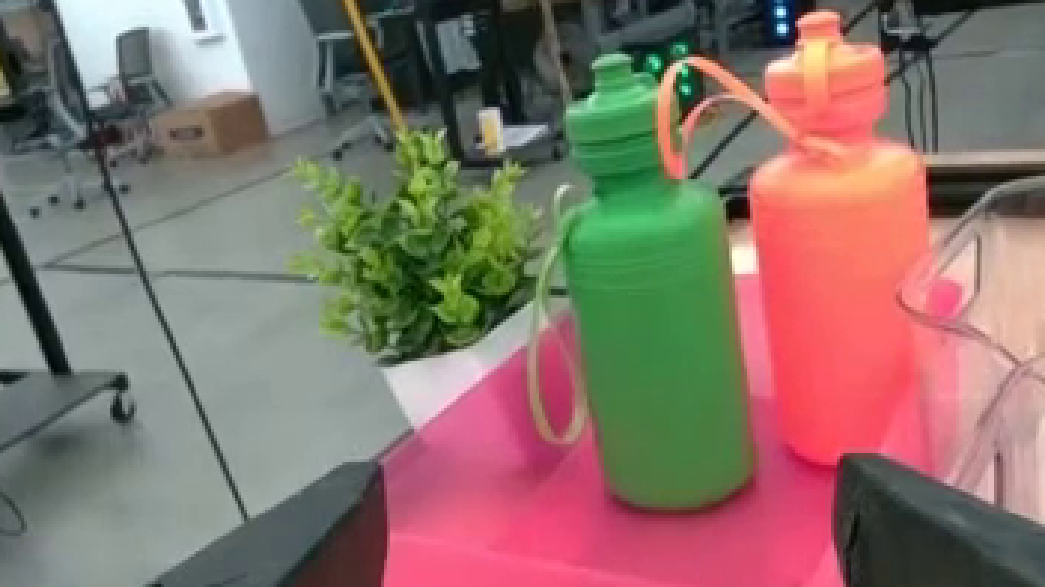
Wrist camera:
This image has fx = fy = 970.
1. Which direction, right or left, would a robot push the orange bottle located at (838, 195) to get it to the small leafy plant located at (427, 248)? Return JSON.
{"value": "left"}
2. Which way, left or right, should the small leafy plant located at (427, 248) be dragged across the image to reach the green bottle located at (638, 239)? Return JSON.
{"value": "right"}
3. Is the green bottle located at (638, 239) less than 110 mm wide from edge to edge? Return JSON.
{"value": true}
